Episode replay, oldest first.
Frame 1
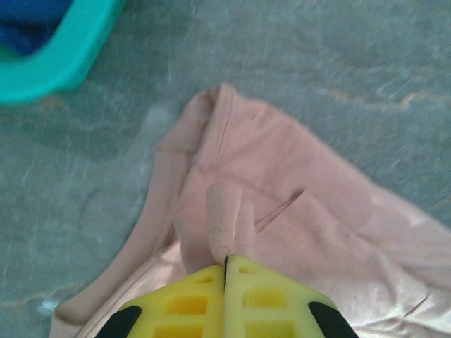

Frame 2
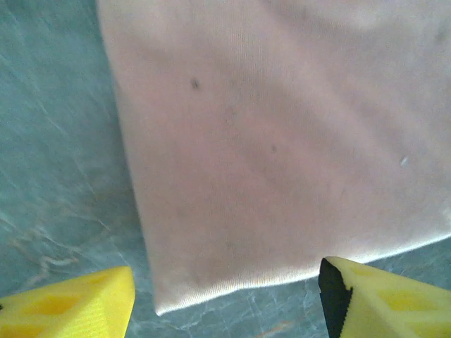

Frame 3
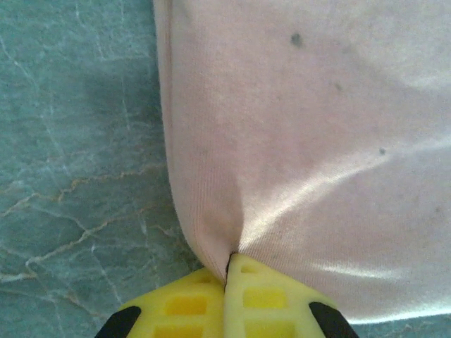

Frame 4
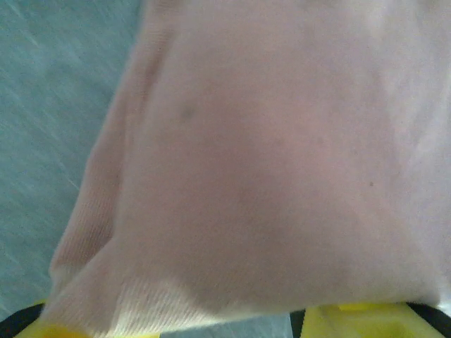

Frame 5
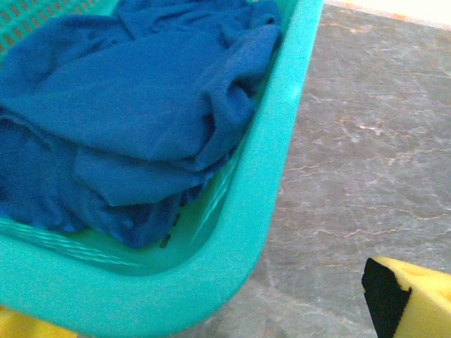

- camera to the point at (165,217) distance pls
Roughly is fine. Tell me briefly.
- Somewhere near 168 millimetres.
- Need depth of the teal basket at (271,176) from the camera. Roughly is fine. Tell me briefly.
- Depth: 84 millimetres.
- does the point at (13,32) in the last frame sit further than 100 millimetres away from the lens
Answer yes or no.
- yes
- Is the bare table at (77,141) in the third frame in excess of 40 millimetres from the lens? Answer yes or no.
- yes
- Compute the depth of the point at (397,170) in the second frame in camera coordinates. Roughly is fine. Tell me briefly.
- 169 millimetres.
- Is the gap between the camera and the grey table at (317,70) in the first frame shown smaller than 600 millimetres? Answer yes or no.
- yes
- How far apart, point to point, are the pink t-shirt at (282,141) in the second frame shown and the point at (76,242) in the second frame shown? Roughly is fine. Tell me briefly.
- 111 millimetres
